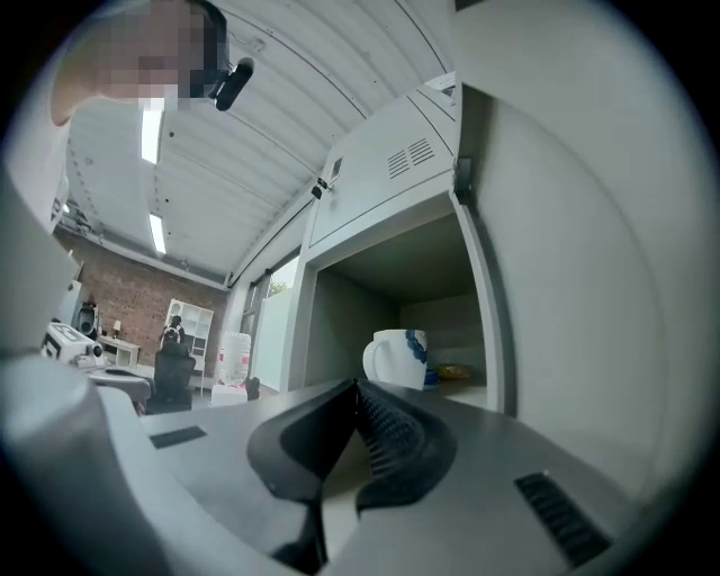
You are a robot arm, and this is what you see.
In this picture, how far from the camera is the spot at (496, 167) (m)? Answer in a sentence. The estimated depth of the spot at (496, 167) from the camera is 0.07 metres.
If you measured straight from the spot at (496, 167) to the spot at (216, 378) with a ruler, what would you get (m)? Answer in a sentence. In the real scene, the spot at (496, 167) and the spot at (216, 378) are separated by 4.91 metres, point to point.
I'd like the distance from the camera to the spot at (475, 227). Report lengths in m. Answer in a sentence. In this image, the depth of the spot at (475, 227) is roughly 0.12 metres.
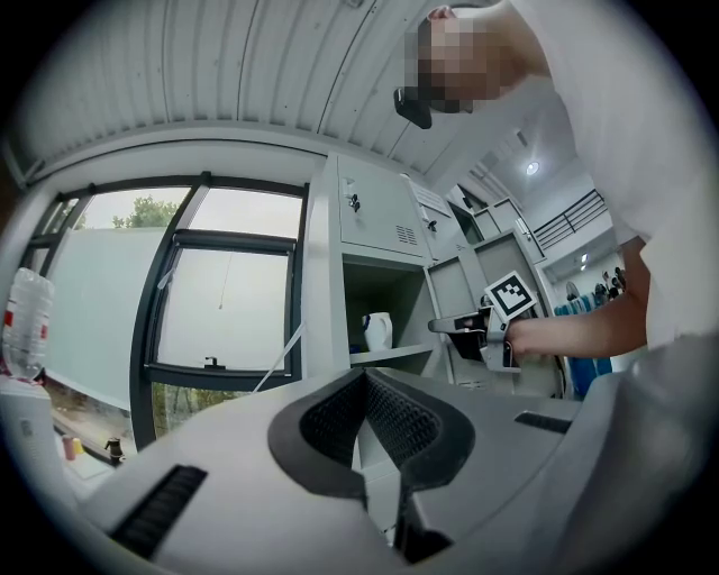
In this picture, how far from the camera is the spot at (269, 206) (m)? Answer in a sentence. The estimated depth of the spot at (269, 206) from the camera is 1.20 metres.
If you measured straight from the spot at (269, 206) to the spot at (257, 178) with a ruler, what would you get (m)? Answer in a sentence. In the real scene, the spot at (269, 206) and the spot at (257, 178) are separated by 0.33 metres, point to point.
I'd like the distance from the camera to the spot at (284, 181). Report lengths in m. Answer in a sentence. In this image, the depth of the spot at (284, 181) is roughly 1.29 metres.
